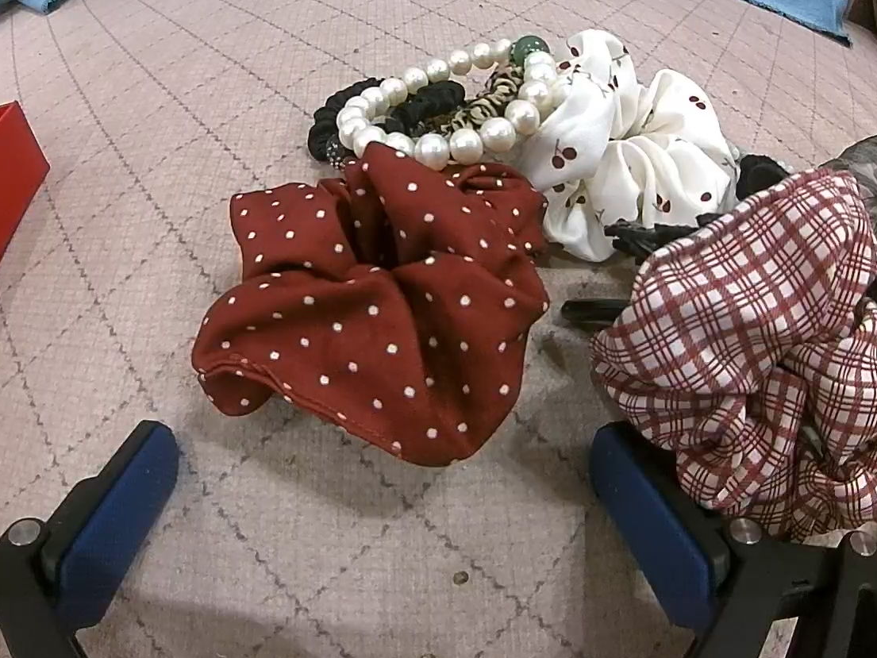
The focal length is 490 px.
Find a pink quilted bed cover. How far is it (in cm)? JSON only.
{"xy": [248, 71], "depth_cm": 19.2}
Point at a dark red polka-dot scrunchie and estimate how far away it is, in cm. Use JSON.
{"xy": [375, 301], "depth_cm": 8.0}
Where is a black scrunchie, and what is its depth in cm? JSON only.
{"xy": [431, 102], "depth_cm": 13.8}
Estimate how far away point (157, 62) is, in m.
0.205
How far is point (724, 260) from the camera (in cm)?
7.0
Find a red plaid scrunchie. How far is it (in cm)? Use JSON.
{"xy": [772, 356], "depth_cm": 6.3}
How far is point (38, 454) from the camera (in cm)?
9.8
